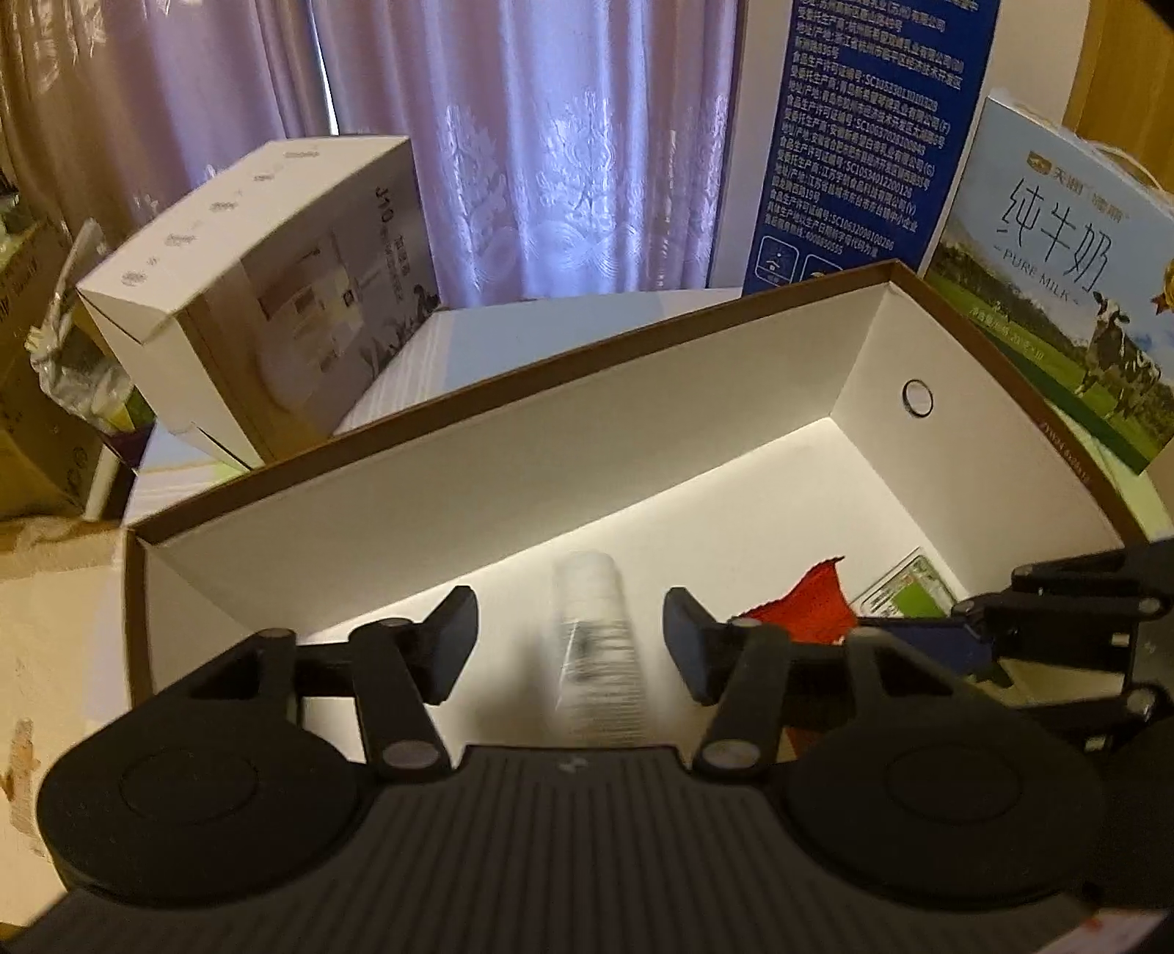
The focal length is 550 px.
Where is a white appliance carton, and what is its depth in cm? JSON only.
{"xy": [279, 293], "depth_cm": 22.8}
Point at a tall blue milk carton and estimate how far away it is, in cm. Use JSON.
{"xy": [858, 139], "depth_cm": 19.1}
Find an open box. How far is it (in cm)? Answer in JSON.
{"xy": [513, 470], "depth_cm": 20.4}
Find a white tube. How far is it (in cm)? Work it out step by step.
Location: (593, 646)
Endpoints: (556, 648), (635, 647)
Apparent span = √((635 - 556)² + (648 - 647)²) = 79 px
True span ≈ 3.5 cm
Distance from the camera = focal length · true span / apparent span = 550 · 3.5 / 79 = 24.4 cm
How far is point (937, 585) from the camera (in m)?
0.211
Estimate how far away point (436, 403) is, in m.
0.164
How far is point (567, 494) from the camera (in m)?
0.236
